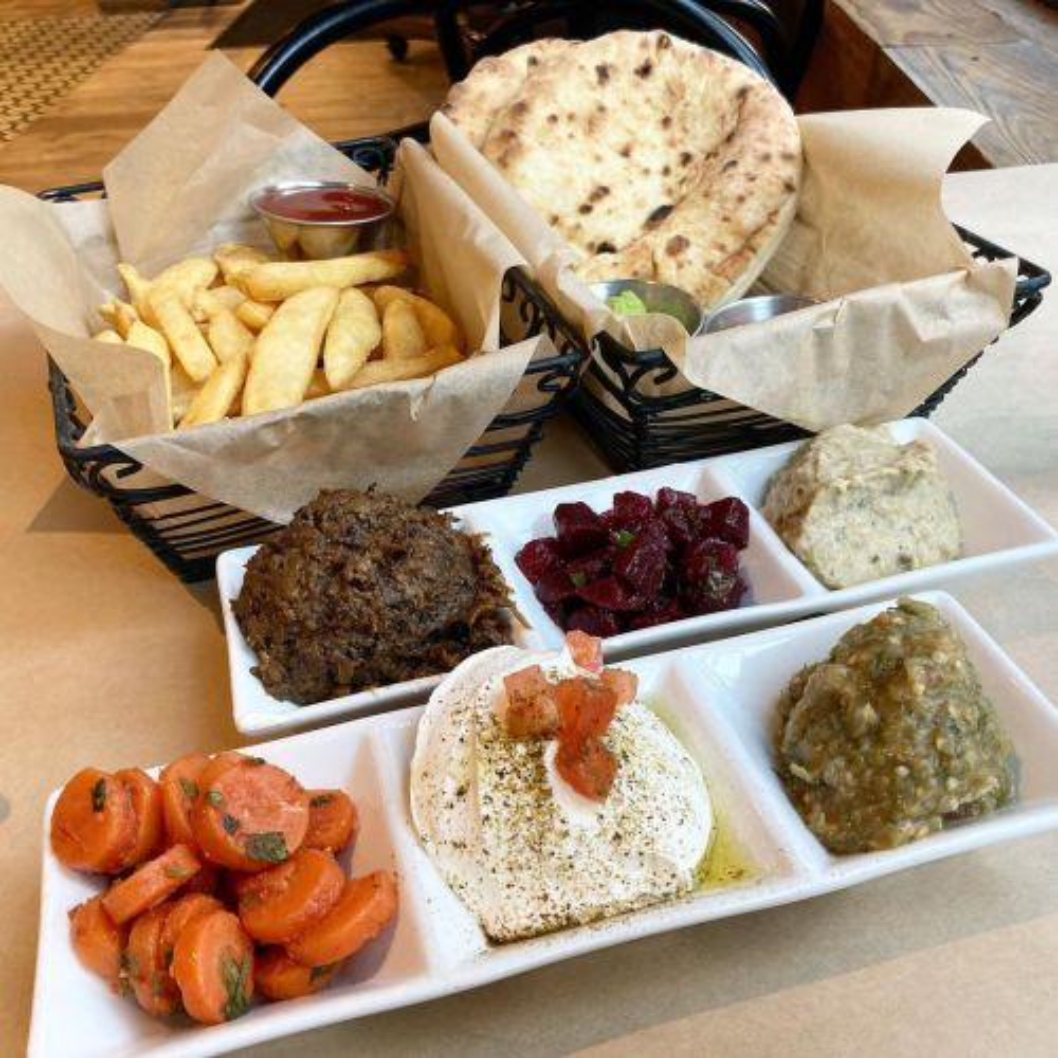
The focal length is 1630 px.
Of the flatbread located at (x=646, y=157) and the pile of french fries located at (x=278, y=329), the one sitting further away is the flatbread.
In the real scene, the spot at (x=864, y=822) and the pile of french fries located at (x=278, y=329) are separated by 308 mm, point to point.
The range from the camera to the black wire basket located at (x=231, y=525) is 622 mm.
